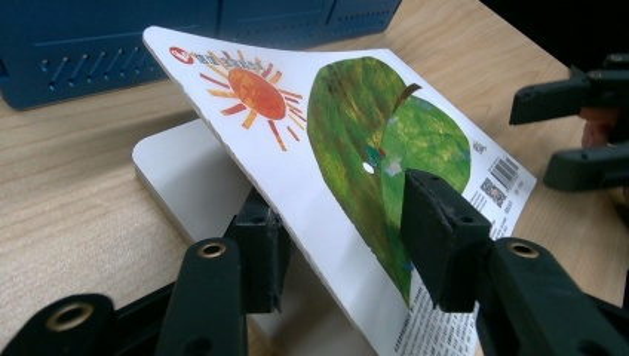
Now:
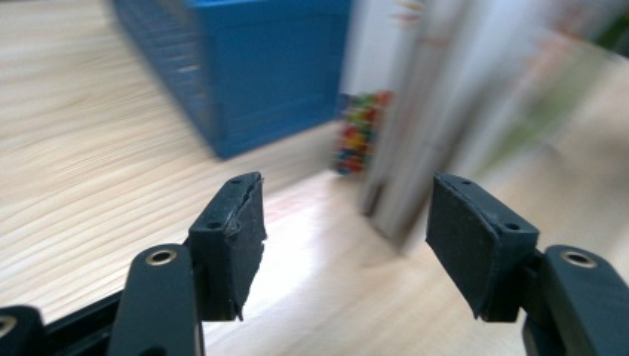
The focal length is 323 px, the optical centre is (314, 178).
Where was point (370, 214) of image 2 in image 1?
hidden
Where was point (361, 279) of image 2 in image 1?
hidden
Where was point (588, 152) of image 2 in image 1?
[499, 133]
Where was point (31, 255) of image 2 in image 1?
out of view
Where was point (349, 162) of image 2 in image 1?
hidden
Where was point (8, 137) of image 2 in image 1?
out of view
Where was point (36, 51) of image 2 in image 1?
out of view
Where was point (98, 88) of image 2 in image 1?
out of view
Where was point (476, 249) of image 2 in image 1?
on the gripper
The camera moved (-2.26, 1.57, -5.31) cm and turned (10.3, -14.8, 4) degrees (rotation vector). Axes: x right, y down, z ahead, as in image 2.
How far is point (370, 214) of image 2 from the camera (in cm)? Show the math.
In image 1: hidden, so can't triangulate
Depth by eye ≈ 18.1 cm
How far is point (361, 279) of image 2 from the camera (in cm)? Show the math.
In image 1: hidden, so can't triangulate
Depth by eye ≈ 15.6 cm
